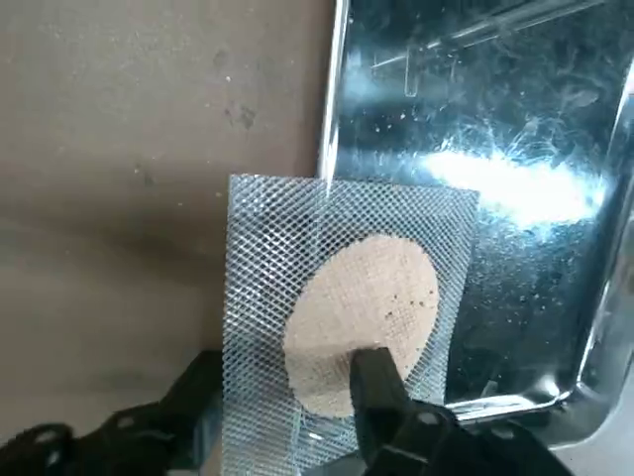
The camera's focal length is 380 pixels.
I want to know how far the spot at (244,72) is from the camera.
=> About 13.9 centimeters.
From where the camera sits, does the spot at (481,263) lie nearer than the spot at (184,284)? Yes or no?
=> No.
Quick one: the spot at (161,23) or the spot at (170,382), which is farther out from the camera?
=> The spot at (170,382).
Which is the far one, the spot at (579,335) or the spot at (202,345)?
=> The spot at (579,335).
